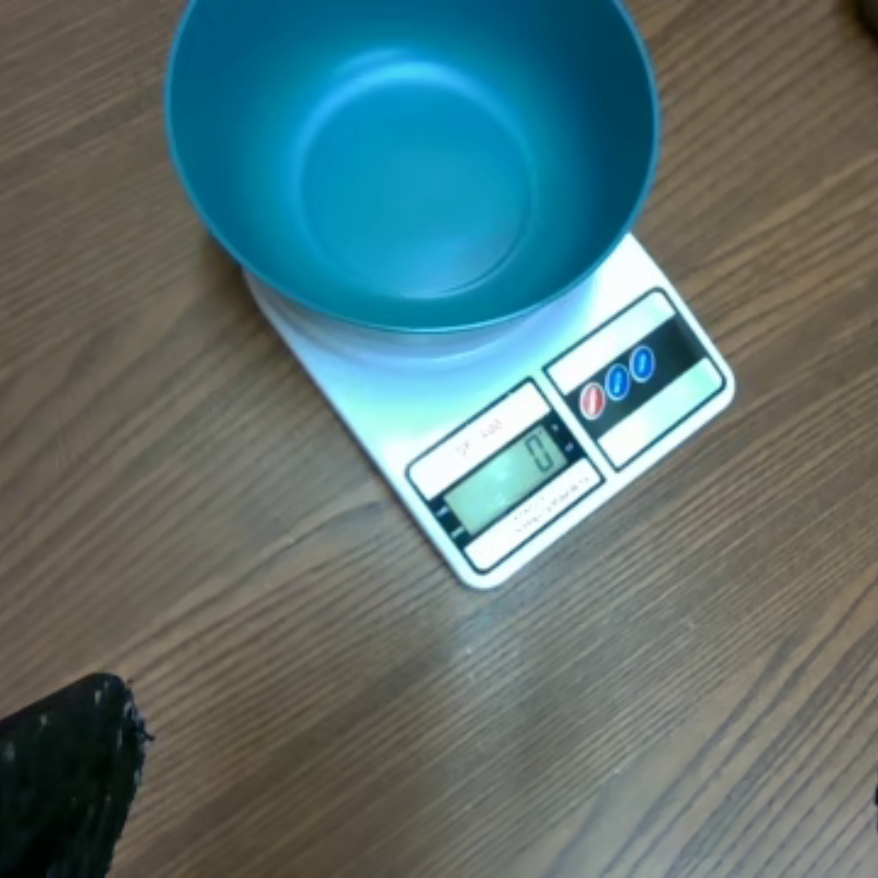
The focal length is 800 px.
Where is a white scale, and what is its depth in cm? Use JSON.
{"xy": [510, 418], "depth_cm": 33.3}
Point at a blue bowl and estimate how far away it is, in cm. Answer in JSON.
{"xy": [413, 137], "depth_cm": 32.8}
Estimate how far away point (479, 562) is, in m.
0.32
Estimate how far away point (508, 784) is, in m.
0.32
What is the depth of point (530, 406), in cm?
33.5
